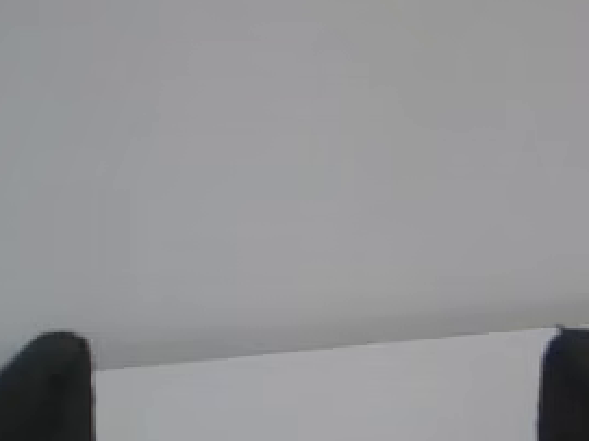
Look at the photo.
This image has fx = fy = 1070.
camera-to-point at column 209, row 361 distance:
56.1 cm.
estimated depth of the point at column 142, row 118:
50.5 cm.
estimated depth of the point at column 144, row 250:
54.5 cm.
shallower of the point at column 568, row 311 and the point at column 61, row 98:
The point at column 61, row 98.
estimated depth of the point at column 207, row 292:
56.4 cm.
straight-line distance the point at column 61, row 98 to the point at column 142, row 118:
3.8 cm.
